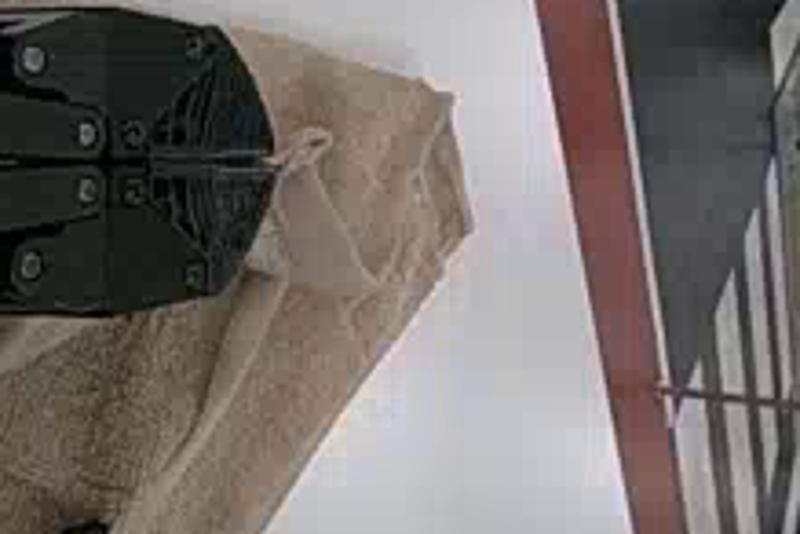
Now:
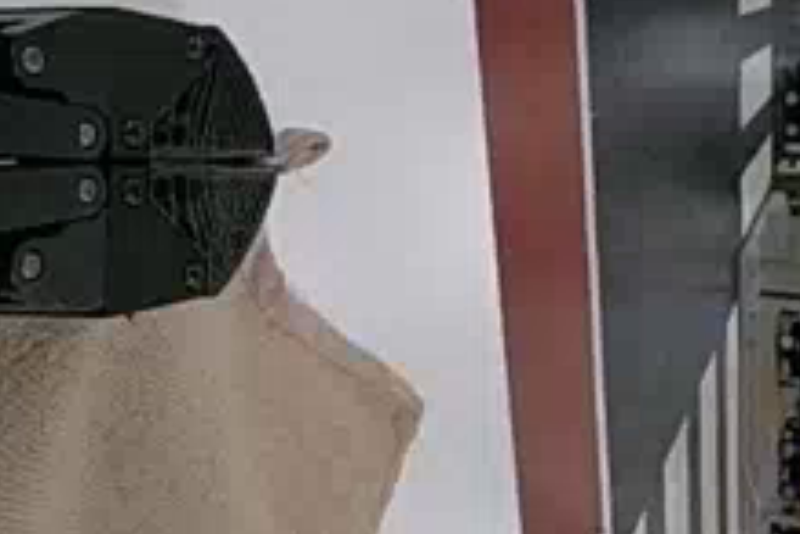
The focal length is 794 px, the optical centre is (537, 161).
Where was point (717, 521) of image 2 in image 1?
[770, 363]
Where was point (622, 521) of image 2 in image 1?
[679, 368]
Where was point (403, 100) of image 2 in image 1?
out of view
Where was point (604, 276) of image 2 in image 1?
[640, 133]
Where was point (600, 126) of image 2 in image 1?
out of view
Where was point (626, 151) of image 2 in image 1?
[651, 6]
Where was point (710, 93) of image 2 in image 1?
out of view
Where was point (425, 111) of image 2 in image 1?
out of view
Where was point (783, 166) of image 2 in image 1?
out of view
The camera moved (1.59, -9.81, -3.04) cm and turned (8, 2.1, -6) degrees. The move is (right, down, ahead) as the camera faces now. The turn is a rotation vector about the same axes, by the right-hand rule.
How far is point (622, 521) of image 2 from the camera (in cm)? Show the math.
Match in image 1: (679, 368)
Lens distortion: small
With the camera's turn undone = (679, 368) rotated by (-8, -2.1, 6) degrees = (626, 503)
Parallax in y = 503 − 521 = -18 px
Pixels from centre = 503 − 161 = 342 px
Depth = (focal length × move down − pixels from centre × move ahead) ÷ parallax = (794 × (-9.81) − 342 × (-3.04)) ÷ (-18) = (-7789.14 − (-1039.68)) ÷ (-18) = -6749.46 ÷ (-18) = 375.0 cm
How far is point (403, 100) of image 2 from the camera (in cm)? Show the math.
Match in image 1: out of view, so can't triangulate
Depth ≈ 46.3 cm
